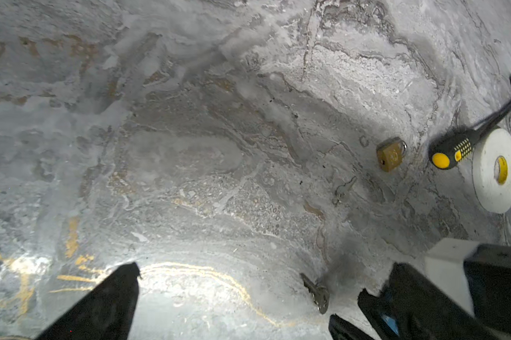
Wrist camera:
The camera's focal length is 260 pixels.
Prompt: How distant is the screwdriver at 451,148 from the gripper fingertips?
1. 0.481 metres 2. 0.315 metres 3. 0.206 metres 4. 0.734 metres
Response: 2

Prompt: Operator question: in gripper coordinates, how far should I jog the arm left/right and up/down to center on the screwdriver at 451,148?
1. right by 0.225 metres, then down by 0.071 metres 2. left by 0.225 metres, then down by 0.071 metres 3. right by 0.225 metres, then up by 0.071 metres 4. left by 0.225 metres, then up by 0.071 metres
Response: 1

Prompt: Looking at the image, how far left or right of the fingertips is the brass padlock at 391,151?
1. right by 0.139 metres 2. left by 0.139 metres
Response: 1

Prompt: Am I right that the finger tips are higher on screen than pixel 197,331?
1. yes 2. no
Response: 1

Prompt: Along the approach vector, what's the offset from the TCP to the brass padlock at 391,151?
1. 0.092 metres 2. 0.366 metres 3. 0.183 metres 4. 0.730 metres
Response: 3

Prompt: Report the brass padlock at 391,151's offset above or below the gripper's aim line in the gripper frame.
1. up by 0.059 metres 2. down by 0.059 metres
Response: 2

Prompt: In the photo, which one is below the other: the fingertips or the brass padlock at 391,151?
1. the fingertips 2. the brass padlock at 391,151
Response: 1

